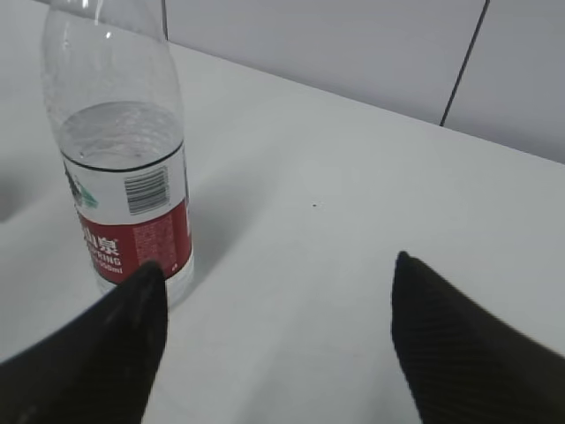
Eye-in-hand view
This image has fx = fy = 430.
In the gripper's forward direction, the gap from the tips to the bottle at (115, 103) measures 3.8 in.
To aim the arm at the bottle, jog it 2.8 in left and 1.2 in up.
